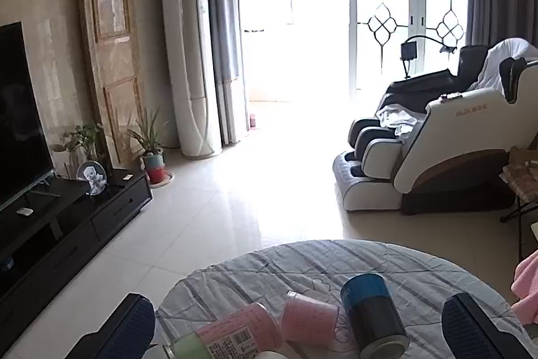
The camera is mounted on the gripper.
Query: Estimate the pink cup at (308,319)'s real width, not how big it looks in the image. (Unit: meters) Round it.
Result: 0.07
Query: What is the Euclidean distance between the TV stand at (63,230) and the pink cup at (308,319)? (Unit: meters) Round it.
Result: 1.58
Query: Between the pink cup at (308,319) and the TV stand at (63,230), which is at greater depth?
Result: TV stand
